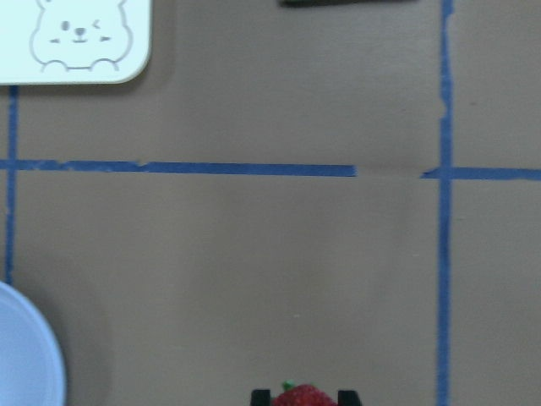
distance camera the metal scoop I can't tell, because I don't see any metal scoop.
Locate the strawberry with one point. (303, 394)
